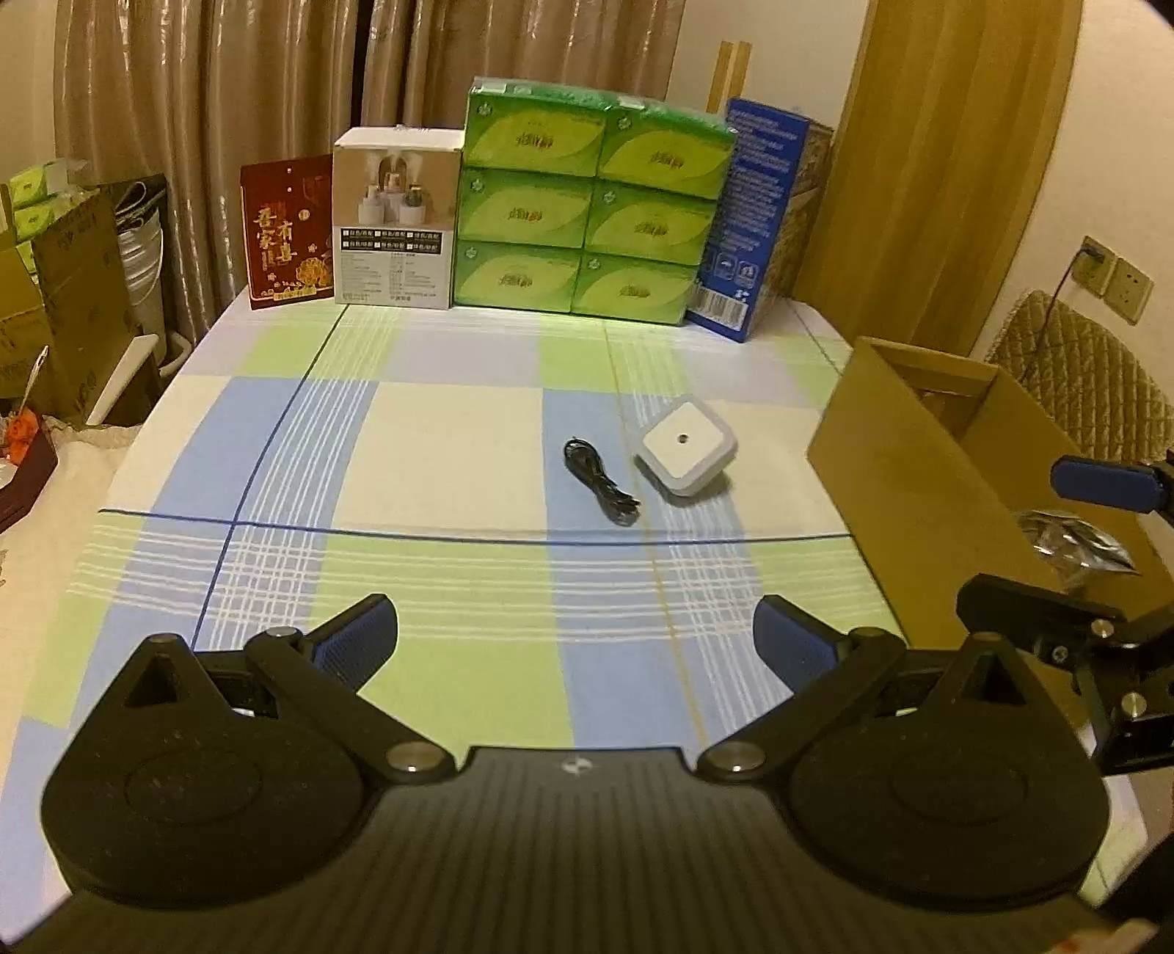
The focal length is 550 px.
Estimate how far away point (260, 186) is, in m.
0.419
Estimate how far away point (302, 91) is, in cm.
101.4
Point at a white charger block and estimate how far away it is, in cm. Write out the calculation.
Pixel: (687, 445)
Edges: (655, 475), (718, 417)
Size in pixels = √((718 - 655)² + (475 - 417)²) = 86 px
Physical size ≈ 6.4 cm
Distance = focal length × physical size / size in pixels = 550 × 6.4 / 86 = 40.9 cm
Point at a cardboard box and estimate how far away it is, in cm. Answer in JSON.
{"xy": [768, 203], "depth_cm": 50.9}
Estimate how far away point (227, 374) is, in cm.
42.5
